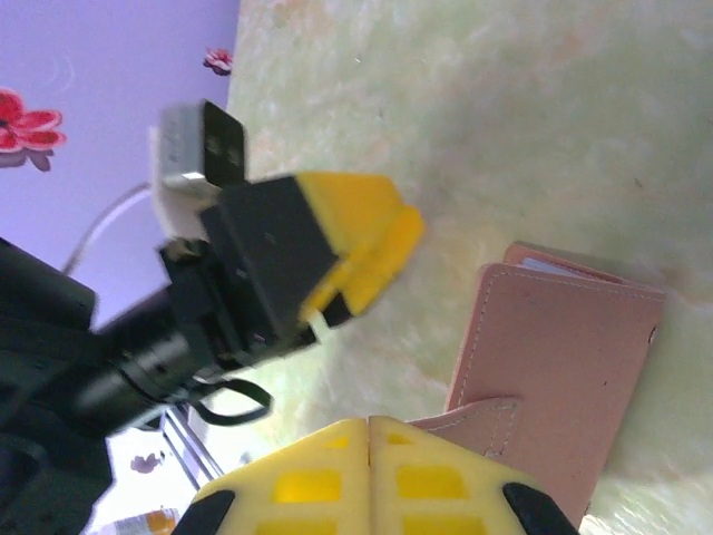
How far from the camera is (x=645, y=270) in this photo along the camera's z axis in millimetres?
173

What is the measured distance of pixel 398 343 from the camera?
27.8cm

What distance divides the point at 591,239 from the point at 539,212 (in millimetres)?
28

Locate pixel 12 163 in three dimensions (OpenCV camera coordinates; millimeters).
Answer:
(-391, -118, 484)

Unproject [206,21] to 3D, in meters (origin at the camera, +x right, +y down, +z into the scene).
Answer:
(-0.211, -0.339, 0.592)

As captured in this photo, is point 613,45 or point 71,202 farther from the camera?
point 71,202

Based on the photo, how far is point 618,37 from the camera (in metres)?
0.19

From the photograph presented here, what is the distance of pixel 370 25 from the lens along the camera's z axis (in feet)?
1.07

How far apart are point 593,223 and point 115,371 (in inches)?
9.09

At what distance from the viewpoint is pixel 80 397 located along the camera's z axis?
210 mm

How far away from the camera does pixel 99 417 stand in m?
0.22

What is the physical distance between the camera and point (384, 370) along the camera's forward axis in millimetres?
285

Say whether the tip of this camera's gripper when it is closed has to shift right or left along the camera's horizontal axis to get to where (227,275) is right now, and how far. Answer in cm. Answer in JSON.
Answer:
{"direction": "left", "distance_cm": 5.3}

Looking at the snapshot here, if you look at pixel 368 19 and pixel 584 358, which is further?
pixel 368 19

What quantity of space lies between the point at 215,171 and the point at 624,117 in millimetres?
186

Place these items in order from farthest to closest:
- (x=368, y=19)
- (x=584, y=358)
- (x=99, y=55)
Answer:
(x=99, y=55) > (x=368, y=19) > (x=584, y=358)

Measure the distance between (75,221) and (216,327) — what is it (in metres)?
0.47

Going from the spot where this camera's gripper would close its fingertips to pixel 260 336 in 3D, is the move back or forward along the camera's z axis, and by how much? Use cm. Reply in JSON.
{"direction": "forward", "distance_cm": 7.1}

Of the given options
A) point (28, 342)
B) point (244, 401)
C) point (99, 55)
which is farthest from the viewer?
point (99, 55)

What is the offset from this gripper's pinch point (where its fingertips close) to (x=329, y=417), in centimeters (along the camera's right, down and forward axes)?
(-2.5, 7.6, 23.5)

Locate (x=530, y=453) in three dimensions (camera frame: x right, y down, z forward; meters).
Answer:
(0.062, 0.067, 0.157)

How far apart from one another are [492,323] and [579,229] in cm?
8.6

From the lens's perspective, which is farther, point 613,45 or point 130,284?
point 130,284

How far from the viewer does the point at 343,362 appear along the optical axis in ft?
1.05

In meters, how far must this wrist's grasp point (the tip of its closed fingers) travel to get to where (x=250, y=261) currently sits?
0.09

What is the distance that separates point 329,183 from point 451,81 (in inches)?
5.76

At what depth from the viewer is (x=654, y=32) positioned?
0.580 ft
